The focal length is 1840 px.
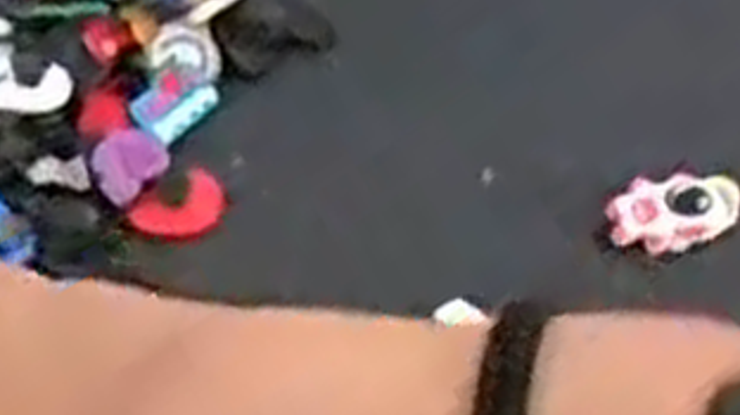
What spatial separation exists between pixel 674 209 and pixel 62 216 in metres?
0.17

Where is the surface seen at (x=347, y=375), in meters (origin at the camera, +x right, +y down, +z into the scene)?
(-0.003, 0.025, 0.270)

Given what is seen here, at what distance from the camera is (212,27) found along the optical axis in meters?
0.55

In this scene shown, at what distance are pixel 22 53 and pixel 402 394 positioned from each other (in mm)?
305

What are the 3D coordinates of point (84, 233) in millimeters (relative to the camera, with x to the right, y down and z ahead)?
(-77, 7, 494)

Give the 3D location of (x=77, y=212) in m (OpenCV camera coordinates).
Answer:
(-0.080, 0.001, 0.500)

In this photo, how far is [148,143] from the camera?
0.51 meters

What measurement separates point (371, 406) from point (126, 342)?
0.04 m

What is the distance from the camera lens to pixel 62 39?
1.801 ft

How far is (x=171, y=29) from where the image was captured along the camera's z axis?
54.7cm

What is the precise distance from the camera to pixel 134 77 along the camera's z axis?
54.1 centimetres

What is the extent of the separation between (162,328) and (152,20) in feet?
0.91

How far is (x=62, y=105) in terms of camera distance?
1.732 feet

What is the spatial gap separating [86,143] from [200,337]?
0.25 metres

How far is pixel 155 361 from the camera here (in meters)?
0.28

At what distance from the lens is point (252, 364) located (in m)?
0.28

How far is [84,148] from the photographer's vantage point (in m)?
0.52
